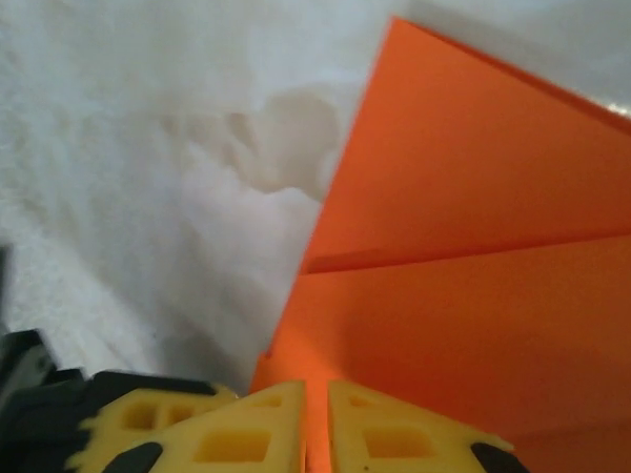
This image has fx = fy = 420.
1. Range to the paper @ 484,271? A rough figure will do.
That's 76 millimeters.
2. Estimate the distance between the camera and pixel 140,45. A rough figure will do.
About 136 millimeters from the camera.
3. How far away does pixel 100,420 sit from the point where this was shot? A rough figure will do.
Close to 117 millimeters.
4. For this image, determine the depth of pixel 260,381. A rough figure will do.
That's 137 millimeters.
5. How much distance separates the camera from pixel 176,214? A rough figure will do.
It's about 148 millimeters away.
6. For this image, is pixel 436,100 less than 60 millimeters away from the camera?
no
7. Pixel 140,45 is how far from the paper @ 484,271? A rough figure will do.
Roughly 128 millimeters.
8. Pixel 575,248: less than 84 millimeters from camera?
yes
